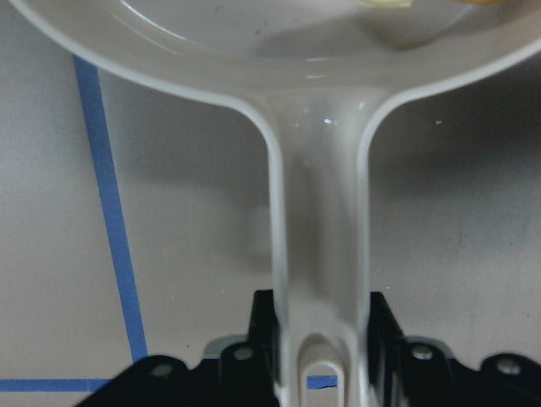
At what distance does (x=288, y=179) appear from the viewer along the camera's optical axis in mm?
158

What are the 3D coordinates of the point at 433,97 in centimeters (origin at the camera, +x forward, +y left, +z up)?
(20.1, -7.4, 4.8)

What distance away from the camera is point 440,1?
0.180m

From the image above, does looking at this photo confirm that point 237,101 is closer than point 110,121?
Yes

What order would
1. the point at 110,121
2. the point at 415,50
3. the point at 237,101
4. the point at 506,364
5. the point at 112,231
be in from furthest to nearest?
the point at 112,231 → the point at 110,121 → the point at 415,50 → the point at 237,101 → the point at 506,364

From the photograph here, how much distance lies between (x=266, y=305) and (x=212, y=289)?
10.6 cm

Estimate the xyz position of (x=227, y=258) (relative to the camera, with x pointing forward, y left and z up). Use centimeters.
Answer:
(23.7, 2.3, -2.9)

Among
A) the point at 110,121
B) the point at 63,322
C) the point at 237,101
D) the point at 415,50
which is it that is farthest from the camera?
the point at 63,322

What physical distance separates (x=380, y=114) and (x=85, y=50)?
3.78 inches

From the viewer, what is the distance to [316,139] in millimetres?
160

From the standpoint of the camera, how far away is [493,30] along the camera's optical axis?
17.2 cm

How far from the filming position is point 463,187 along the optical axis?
8.51 inches

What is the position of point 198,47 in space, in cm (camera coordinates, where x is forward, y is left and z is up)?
(19.5, 3.1, 6.7)

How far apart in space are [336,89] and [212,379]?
10.5 cm

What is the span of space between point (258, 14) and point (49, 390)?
0.807 ft

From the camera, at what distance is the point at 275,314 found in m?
0.143

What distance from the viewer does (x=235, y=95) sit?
0.152 metres

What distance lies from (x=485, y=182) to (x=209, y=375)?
170 mm

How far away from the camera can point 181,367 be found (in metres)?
0.108

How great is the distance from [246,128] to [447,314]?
0.487ft

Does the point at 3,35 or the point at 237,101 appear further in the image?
the point at 3,35

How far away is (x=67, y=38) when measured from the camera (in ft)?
0.472
